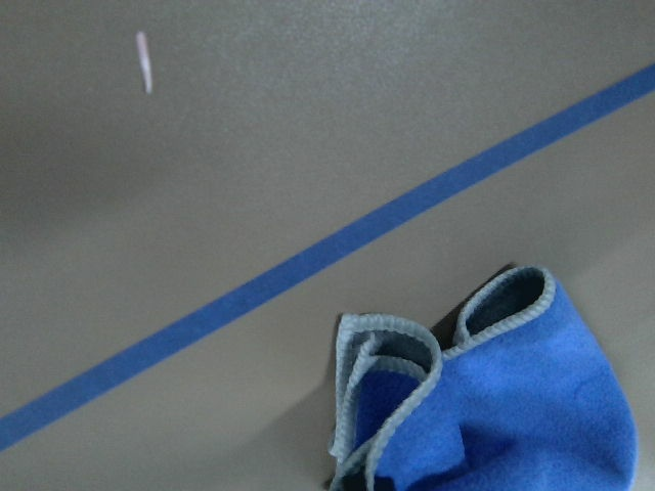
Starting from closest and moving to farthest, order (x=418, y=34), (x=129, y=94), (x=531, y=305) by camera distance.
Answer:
(x=129, y=94) < (x=418, y=34) < (x=531, y=305)

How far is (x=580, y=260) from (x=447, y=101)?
0.098m

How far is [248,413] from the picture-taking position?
0.174 metres

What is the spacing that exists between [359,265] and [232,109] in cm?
6.8

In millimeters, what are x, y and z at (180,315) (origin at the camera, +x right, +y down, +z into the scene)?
(-48, 23, 154)

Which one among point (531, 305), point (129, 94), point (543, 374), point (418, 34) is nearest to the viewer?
point (129, 94)

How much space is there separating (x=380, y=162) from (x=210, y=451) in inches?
4.77

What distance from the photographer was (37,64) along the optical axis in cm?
12.0

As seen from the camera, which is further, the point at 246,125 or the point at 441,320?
the point at 441,320

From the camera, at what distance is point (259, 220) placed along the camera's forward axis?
15.2 cm

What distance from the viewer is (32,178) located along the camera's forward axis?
128mm

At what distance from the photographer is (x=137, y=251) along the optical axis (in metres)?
0.143

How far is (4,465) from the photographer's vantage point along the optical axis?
151 millimetres

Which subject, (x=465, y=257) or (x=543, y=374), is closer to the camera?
(x=465, y=257)

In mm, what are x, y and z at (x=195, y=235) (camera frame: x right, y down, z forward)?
(-41, -3, 147)

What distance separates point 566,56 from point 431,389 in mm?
129

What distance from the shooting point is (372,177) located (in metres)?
0.160

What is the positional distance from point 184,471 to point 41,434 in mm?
50

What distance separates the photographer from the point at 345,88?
5.79 inches

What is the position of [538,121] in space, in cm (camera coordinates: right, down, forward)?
(7.7, -4.5, 17.4)

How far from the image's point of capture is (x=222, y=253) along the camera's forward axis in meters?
0.151

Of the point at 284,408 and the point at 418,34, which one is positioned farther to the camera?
the point at 284,408

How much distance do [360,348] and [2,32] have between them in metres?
0.143
